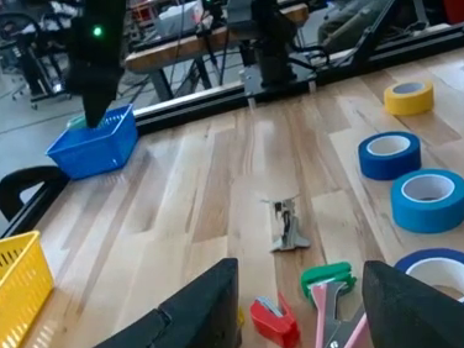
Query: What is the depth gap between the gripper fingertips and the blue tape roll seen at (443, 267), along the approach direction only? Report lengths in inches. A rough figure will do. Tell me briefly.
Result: Around 6 inches forward.
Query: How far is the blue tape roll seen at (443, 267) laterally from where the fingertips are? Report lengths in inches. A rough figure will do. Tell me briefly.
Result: Should be 4 inches right.
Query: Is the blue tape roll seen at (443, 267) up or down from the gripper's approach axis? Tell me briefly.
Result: The gripper should go down.
